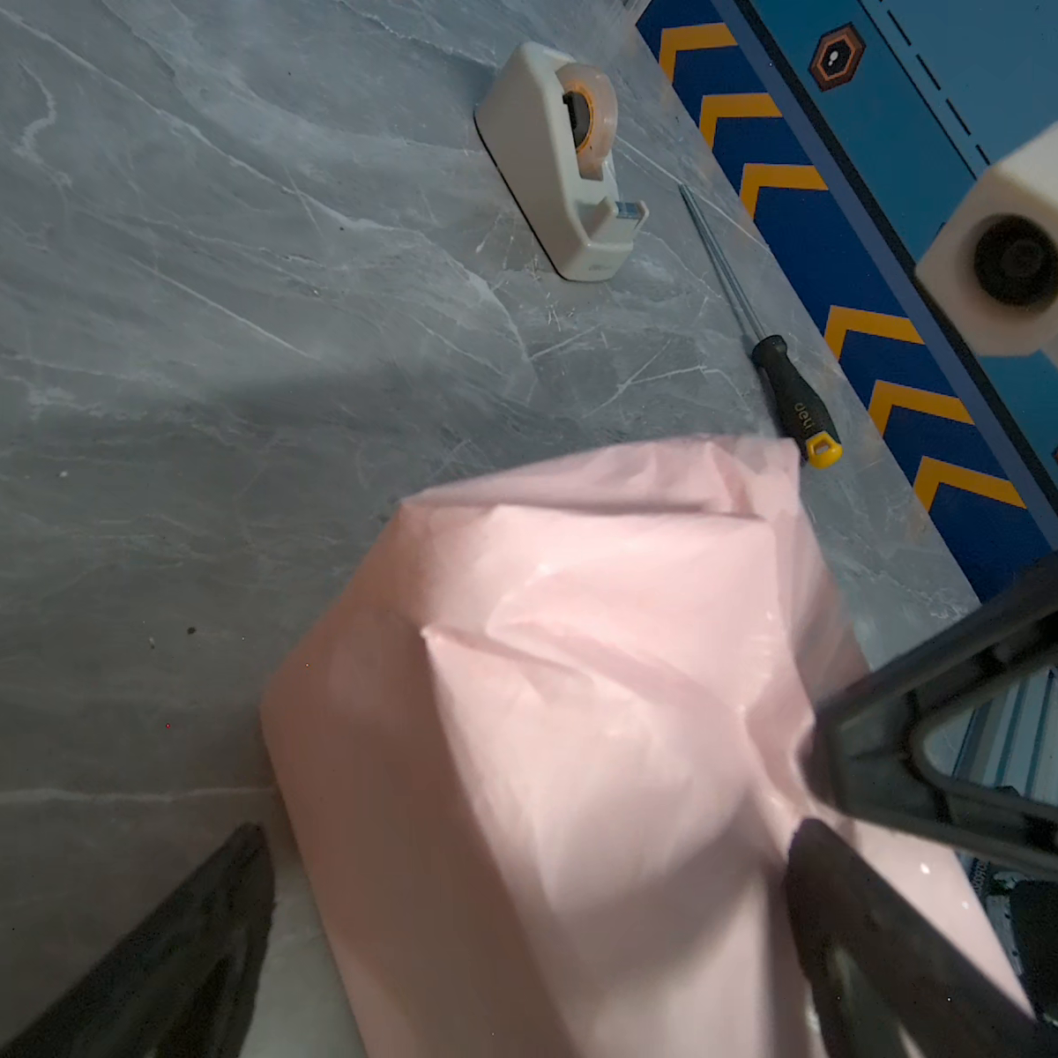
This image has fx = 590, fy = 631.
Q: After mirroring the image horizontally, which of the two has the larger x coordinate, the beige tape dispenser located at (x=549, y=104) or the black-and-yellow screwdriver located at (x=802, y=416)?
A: the beige tape dispenser
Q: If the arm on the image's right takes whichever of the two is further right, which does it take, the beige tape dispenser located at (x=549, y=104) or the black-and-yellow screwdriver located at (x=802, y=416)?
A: the black-and-yellow screwdriver
